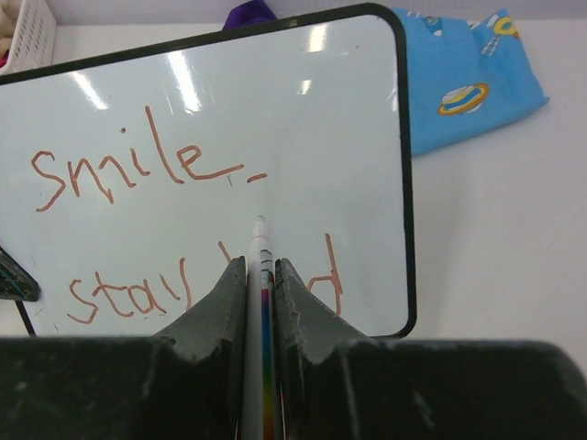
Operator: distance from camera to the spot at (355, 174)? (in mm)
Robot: 227mm.
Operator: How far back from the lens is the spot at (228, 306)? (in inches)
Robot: 3.8in.
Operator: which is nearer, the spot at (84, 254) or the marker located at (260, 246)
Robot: The marker located at (260, 246).
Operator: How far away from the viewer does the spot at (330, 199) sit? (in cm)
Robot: 23.4cm.
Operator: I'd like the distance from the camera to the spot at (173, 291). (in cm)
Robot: 27.2cm.
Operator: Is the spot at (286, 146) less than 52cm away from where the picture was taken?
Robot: Yes.
